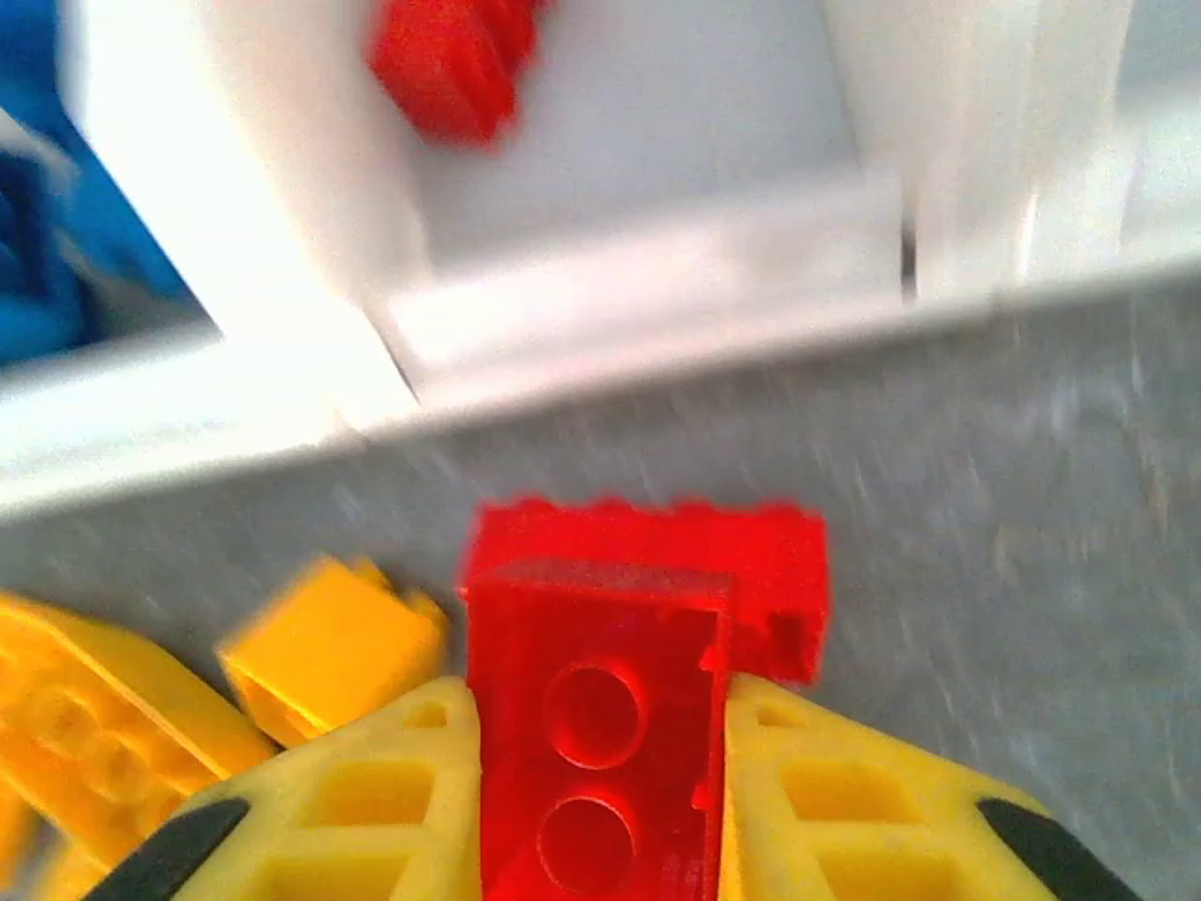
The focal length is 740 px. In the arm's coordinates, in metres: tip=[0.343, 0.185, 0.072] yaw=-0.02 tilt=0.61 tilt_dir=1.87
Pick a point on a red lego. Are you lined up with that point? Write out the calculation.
Red lego: pixel (597, 723)
Where the gripper would land if lowered vertically: (611, 720)
Gap right in the picture ~ 0.000 m
Gap up in the picture ~ 0.002 m
Picture right, in the arm's axes = (cos(yaw), sin(yaw)) = (cos(-0.02), sin(-0.02)) = (1.000, -0.020)
Picture up, in the arm's axes = (-sin(yaw), cos(yaw)) = (0.020, 1.000)
Move = gap right * picture right + gap up * picture up = 0.000 * (1.000, -0.020) + 0.002 * (0.020, 1.000) = (0.000, 0.002) m
Target = tip + move = (0.343, 0.185) + (0.000, 0.002) = (0.343, 0.187) m
Distance to move = sqrt(0.000**2 + 0.002**2) = 0.002 m
Lined up (within 0.02 m)? 0.002 < 0.02, so yes
